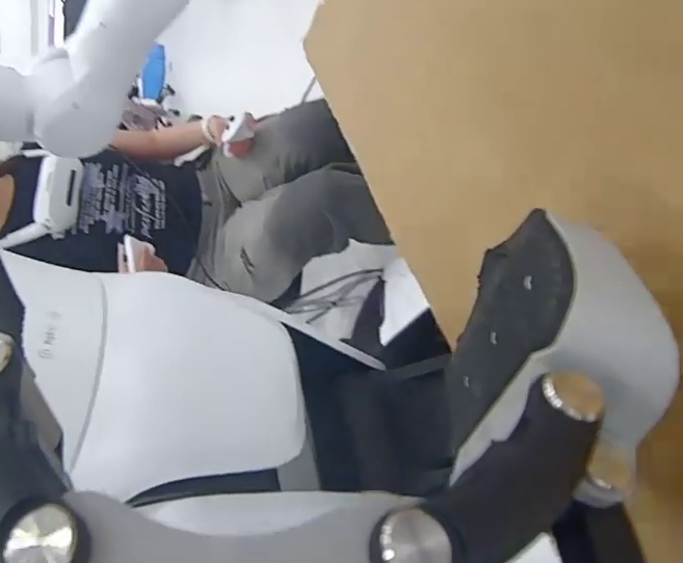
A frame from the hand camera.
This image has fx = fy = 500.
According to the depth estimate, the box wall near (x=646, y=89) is 4.5 inches from the camera.
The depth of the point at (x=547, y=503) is 2.9 inches.
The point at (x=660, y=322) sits 3.4 inches from the camera.
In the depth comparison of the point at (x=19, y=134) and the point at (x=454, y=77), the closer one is the point at (x=454, y=77).
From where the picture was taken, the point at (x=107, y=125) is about 20.9 inches away.
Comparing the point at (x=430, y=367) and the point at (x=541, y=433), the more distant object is the point at (x=430, y=367).
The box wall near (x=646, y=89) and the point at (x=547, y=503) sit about 3.6 inches from each other.
